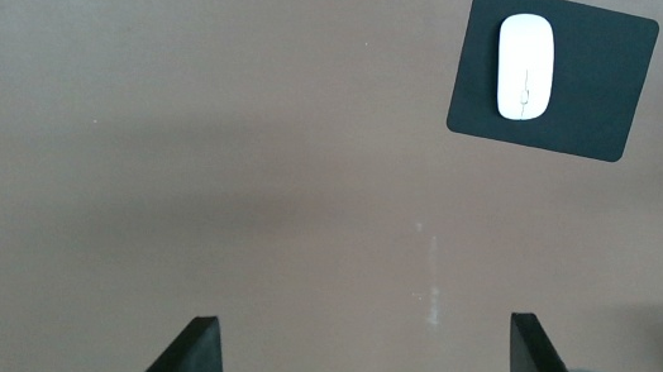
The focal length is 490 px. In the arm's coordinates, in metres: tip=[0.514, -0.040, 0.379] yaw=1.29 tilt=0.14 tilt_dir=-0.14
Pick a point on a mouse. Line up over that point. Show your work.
Mouse: at (525, 34)
Where the gripper would land: (381, 114)
Gap right in the image ~ 0.154 m
Gap up in the image ~ 0.084 m
Image right, in the arm's axes = (cos(yaw), sin(yaw)) = (cos(1.29), sin(1.29)) = (0.277, 0.961)
Image up, in the arm's axes = (-sin(yaw), cos(yaw)) = (-0.961, 0.277)
Move = gap right * image right + gap up * image up = 0.154 * (0.277, 0.961) + 0.084 * (-0.961, 0.277) = (-0.038, 0.171) m
New position = tip + move = (0.514, -0.040) + (-0.038, 0.171) = (0.476, 0.131) m
Distance to move = sqrt((-0.038)**2 + 0.171**2) = 0.175 m
Lined up already (within 0.02 m)? 0.175 >= 0.02, so no
